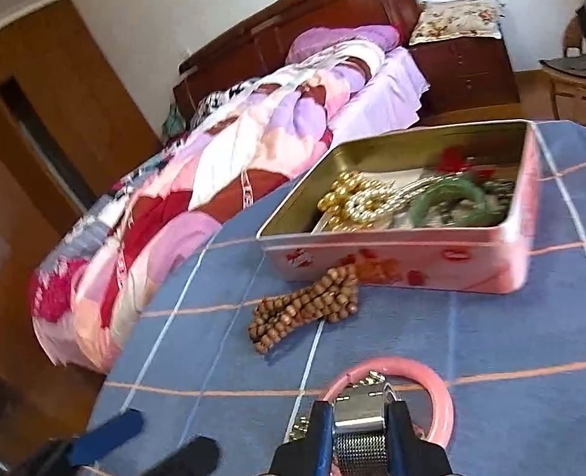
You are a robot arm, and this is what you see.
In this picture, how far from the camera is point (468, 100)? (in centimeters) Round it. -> about 186 cm
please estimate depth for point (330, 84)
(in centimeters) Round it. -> about 123 cm
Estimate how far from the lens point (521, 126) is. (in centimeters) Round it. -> about 25 cm
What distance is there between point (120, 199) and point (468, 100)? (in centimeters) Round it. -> about 183 cm
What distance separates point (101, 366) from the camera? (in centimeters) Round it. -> about 93 cm
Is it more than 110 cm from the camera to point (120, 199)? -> yes
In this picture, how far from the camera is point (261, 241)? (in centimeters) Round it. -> about 30 cm
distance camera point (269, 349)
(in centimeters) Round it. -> about 26 cm
